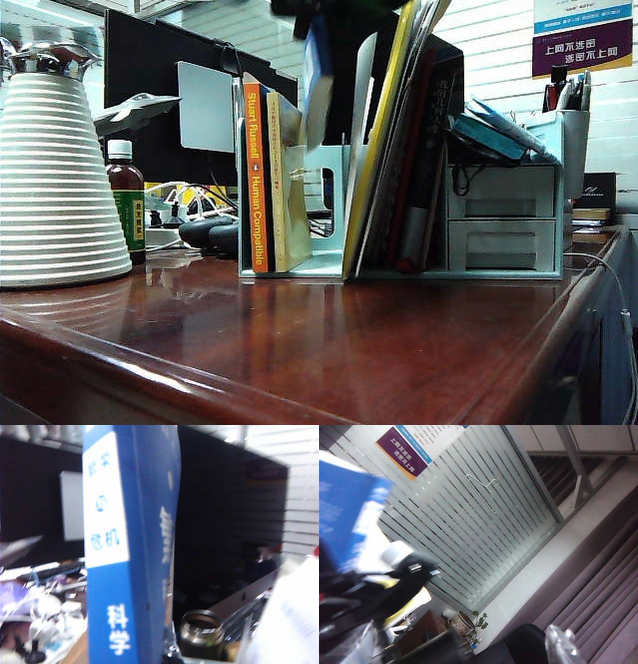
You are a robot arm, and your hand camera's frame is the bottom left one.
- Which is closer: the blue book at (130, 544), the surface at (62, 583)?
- The nearer one is the blue book at (130, 544).
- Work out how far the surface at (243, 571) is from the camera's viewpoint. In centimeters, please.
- Looks like 65.2 cm.
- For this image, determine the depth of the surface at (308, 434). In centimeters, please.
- That's 107.6 cm.
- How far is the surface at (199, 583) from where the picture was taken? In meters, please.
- The camera is 0.493 m from the surface at (199, 583).
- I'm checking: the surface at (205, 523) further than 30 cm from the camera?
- Yes.
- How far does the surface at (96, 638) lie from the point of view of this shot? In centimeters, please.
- 6.3 cm, roughly.
